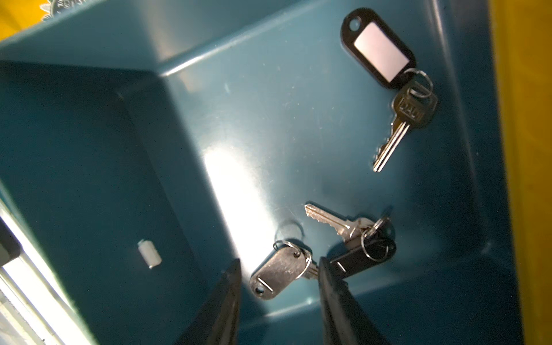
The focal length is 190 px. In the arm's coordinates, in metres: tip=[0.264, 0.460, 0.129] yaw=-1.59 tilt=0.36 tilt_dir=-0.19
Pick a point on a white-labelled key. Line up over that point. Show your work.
White-labelled key: at (414, 109)
Going straight down, the gripper lands at: (272, 238)
Gap right in the picture ≈ 0.080 m
Gap up in the picture ≈ 0.080 m
Picture right, in the arm's axes = (cos(yaw), sin(yaw)) = (cos(-1.59), sin(-1.59)) = (-0.019, -1.000)
Picture up, in the arm's axes = (-sin(yaw), cos(yaw)) = (1.000, -0.019)
Move = gap right × picture right + gap up × picture up = 0.080 × (-0.019, -1.000) + 0.080 × (1.000, -0.019) = (0.078, -0.082) m
Target = tip + move = (0.264, 0.460) + (0.078, -0.082) = (0.342, 0.378) m
Distance to move = √(0.078² + (-0.082)²) = 0.113 m
Already lined up (within 0.02 m)? 0.113 ≥ 0.02, so no
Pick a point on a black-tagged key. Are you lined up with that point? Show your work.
Black-tagged key: at (276, 273)
Going straight down, the gripper lands at: (272, 238)
Gap right in the picture ≈ 0.002 m
Gap up in the picture ≈ -0.024 m
Picture right, in the arm's axes = (cos(yaw), sin(yaw)) = (cos(-1.59), sin(-1.59)) = (-0.019, -1.000)
Picture up, in the arm's axes = (-sin(yaw), cos(yaw)) = (1.000, -0.019)
Move = gap right × picture right + gap up × picture up = 0.002 × (-0.019, -1.000) + (-0.024) × (1.000, -0.019) = (-0.024, -0.002) m
Target = tip + move = (0.264, 0.460) + (-0.024, -0.002) = (0.240, 0.458) m
Distance to move = √((-0.024)² + (-0.002)²) = 0.024 m
Lined up (within 0.02 m)? 0.024 ≥ 0.02, so no
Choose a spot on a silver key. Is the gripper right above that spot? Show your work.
Silver key: at (328, 219)
Going straight down, the gripper lands at: (272, 238)
Gap right in the picture ≈ 0.037 m
Gap up in the picture ≈ 0.014 m
Picture right, in the arm's axes = (cos(yaw), sin(yaw)) = (cos(-1.59), sin(-1.59)) = (-0.019, -1.000)
Picture up, in the arm's axes = (-sin(yaw), cos(yaw)) = (1.000, -0.019)
Move = gap right × picture right + gap up × picture up = 0.037 × (-0.019, -1.000) + 0.014 × (1.000, -0.019) = (0.013, -0.037) m
Target = tip + move = (0.264, 0.460) + (0.013, -0.037) = (0.277, 0.423) m
Distance to move = √(0.013² + (-0.037)²) = 0.039 m
Lined up (within 0.02 m)? 0.039 ≥ 0.02, so no
